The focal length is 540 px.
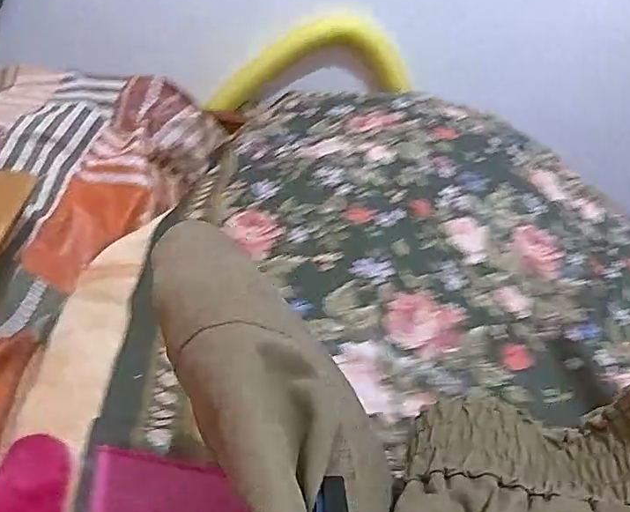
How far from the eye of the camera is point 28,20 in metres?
1.152

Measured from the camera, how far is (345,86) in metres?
1.340

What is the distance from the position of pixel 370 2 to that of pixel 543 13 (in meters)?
0.447

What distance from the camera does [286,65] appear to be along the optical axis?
50.82 inches

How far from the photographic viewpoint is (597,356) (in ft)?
1.240

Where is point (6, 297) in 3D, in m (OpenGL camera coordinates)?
(-0.289, -0.028, -0.451)

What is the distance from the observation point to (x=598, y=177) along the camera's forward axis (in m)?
1.510

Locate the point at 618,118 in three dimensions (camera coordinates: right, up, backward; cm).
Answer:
(88.3, 44.3, -138.7)

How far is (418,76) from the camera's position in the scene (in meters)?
1.332

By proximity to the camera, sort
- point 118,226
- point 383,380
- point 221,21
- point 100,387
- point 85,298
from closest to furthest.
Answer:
point 100,387 → point 383,380 → point 85,298 → point 118,226 → point 221,21

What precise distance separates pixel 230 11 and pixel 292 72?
0.222 metres

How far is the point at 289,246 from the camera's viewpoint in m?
0.428

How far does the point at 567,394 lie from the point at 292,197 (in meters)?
0.276

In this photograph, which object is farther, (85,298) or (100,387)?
(85,298)

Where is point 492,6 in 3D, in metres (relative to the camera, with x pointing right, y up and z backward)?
(0.437, 0.645, -1.216)

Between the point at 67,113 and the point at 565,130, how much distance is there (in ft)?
4.267

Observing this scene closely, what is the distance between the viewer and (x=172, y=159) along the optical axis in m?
0.704

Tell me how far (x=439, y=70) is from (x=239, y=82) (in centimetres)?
50.2

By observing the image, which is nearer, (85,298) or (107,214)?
(85,298)

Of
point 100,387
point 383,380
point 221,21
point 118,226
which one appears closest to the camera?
point 100,387

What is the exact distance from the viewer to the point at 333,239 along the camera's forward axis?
0.431m

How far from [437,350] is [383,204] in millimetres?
152

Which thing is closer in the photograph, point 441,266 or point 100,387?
point 100,387
